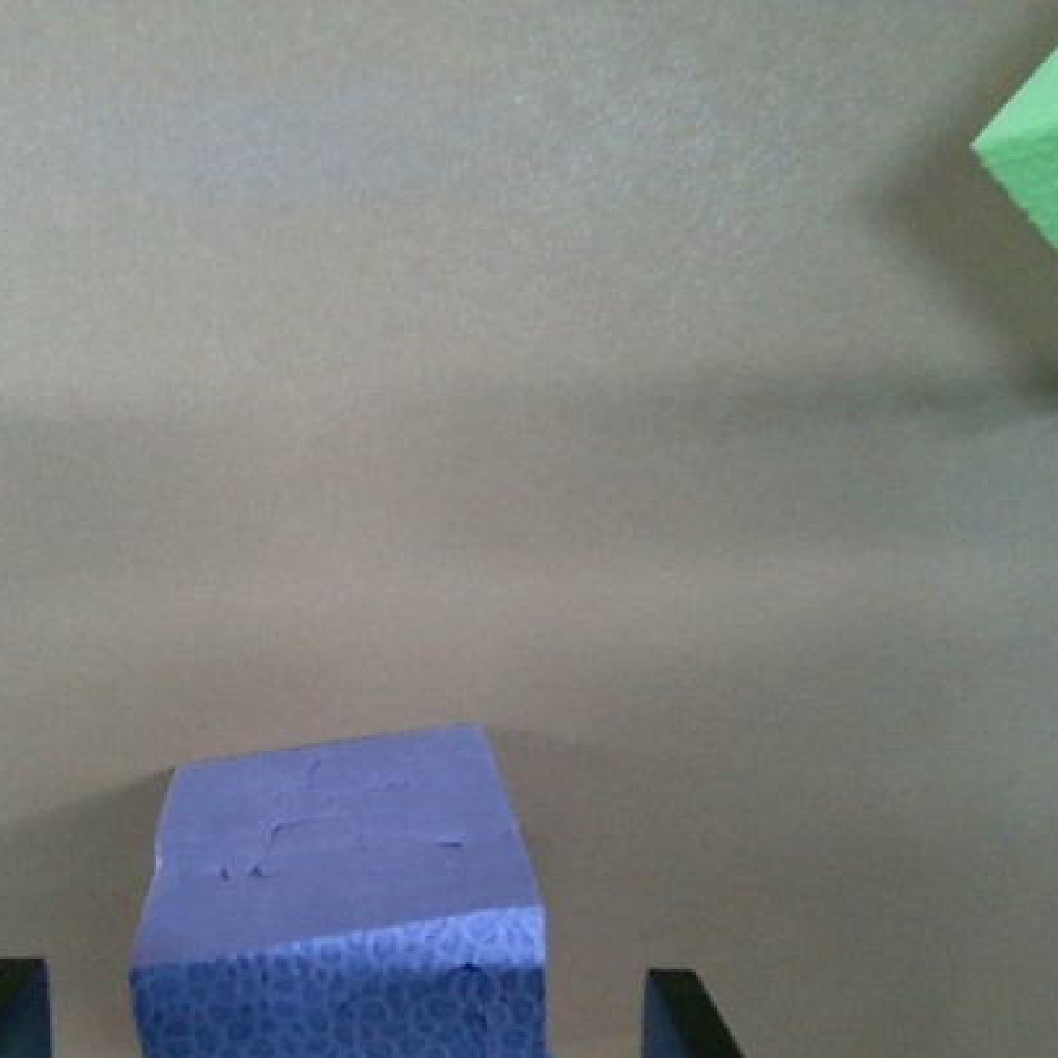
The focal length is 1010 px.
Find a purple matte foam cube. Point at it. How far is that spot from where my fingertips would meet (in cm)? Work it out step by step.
Where the fingertips would meet: pixel (348, 1018), depth ≈ 16.4 cm
Purple matte foam cube: pixel (337, 957), depth ≈ 13.0 cm
Ahead = object depth - fingertip depth = 13.0 - 16.4 = -3.4 cm
Right of the fingertips ≈ 0.1 cm
Down from the fingertips ≈ -2.1 cm
Distance = √(ahead² + right² + down²) = √((-3.4)² + 0.1² + (-2.1)²) = 4.0 cm
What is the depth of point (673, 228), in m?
0.167
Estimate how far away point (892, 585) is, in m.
0.190
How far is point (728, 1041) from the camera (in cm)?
12.6
